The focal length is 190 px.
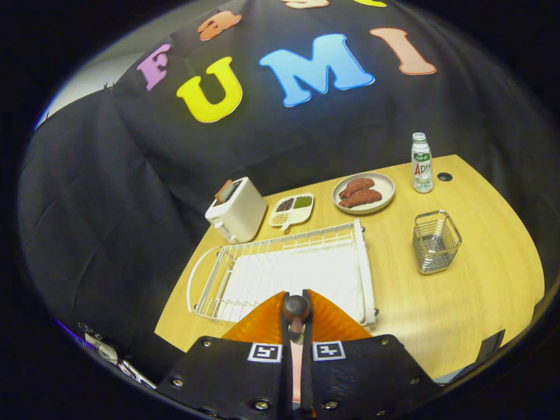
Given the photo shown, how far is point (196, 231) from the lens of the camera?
3.591 feet

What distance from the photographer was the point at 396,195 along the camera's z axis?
1.592ft

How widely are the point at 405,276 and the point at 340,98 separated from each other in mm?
637

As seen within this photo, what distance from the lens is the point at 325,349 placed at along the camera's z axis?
0.060 m

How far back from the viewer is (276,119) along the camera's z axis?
62.9 cm

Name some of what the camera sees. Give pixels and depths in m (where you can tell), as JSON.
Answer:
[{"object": "small divided dish", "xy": [292, 210], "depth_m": 0.645}, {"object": "orange plate", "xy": [264, 328], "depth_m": 0.088}, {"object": "wooden table", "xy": [473, 297]}, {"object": "bottle", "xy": [422, 163], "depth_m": 0.380}, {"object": "metal wire basket", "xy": [436, 244]}, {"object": "white wire dish rack", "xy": [292, 268]}]

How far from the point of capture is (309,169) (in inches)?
28.93

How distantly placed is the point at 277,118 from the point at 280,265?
564 mm

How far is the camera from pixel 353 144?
62.7 cm

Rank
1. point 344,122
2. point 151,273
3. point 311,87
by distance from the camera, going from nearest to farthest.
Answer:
point 311,87 → point 344,122 → point 151,273

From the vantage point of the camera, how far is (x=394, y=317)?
233 mm

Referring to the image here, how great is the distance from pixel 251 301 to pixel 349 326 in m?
0.379

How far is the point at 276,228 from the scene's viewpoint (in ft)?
2.028

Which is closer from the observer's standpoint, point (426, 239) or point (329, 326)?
point (329, 326)

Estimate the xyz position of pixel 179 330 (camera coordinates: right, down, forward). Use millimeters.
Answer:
(-323, 412, 409)

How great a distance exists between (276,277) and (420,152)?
0.515 meters

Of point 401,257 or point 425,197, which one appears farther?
point 425,197

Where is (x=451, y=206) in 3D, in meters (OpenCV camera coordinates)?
(0.439, -0.018, 0.345)
